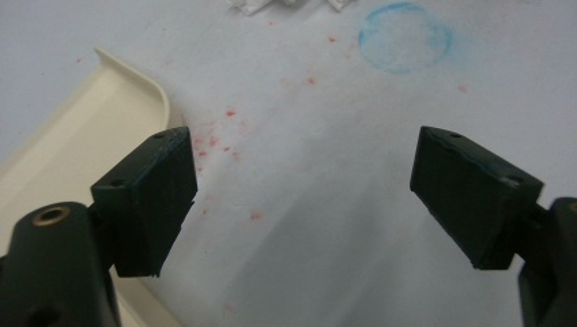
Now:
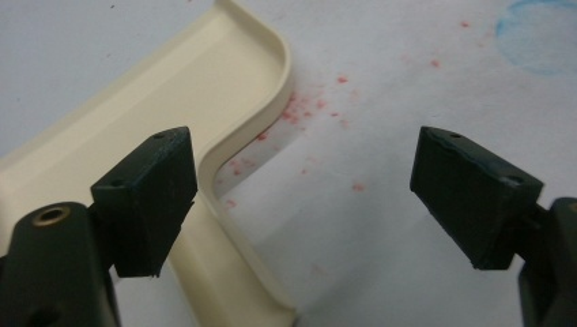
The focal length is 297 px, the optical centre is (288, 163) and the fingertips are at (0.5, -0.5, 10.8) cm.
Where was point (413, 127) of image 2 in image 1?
[299, 145]
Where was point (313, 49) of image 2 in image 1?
[201, 88]
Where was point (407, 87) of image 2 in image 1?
[289, 108]
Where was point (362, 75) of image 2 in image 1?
[248, 105]
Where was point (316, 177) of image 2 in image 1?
[217, 215]
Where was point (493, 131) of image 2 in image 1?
[368, 134]
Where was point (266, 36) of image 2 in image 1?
[147, 85]
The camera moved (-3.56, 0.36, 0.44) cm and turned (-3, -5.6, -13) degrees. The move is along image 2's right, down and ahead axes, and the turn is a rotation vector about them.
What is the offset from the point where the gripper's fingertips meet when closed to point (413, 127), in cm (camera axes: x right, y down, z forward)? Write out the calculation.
Same point in image 1: (299, 145)
Lens distortion: small
Corrected for the turn = (299, 145) rotated by (3, 5.6, 13) degrees = (334, 136)
Parallax in x = 334 - 413 = -79 px
Pixels from centre = 334 - 288 = 46 px
Depth = (focal length · move right - pixels from centre · move ahead) / parallax = (297 · (-3.56) - 46 · 0.44) / (-79) = (-1057.32 - 20.24) / (-79) = -1077.56 / (-79) = 13.6 cm
Right of the camera = (x - centre x) · depth / focal length = (413 - 288) · 13.6 / 297 = 5.7 cm
Down from the camera = (y - centre y) · depth / focal length = (127 - 163) · 13.6 / 297 = -1.6 cm
From the fingertips = (right, down, depth) - fingertips = (5.7, -1.6, 13.6) - (0.5, -0.5, 10.8) = (5.2, -1.1, 2.8) cm
Between the fingers? no
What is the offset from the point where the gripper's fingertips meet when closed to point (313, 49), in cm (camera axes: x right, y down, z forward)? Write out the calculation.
Same point in image 1: (201, 88)
Lens distortion: small
Corrected for the turn = (201, 88) rotated by (3, 5.6, 13) degrees = (251, 59)
Parallax in x = 251 - 313 = -62 px
Pixels from centre = 251 - 288 = -37 px
Depth = (focal length · move right - pixels from centre · move ahead) / parallax = (297 · (-3.56) - (-37) · 0.44) / (-62) = (-1057.32 - (-16.28)) / (-62) = -1041.04 / (-62) = 16.8 cm
Right of the camera = (x - centre x) · depth / focal length = (313 - 288) · 16.8 / 297 = 1.4 cm
Down from the camera = (y - centre y) · depth / focal length = (49 - 163) · 16.8 / 297 = -6.4 cm
From the fingertips = (right, down, depth) - fingertips = (1.4, -6.4, 16.8) - (0.5, -0.5, 10.8) = (0.9, -5.9, 6.0) cm
Between the fingers? no
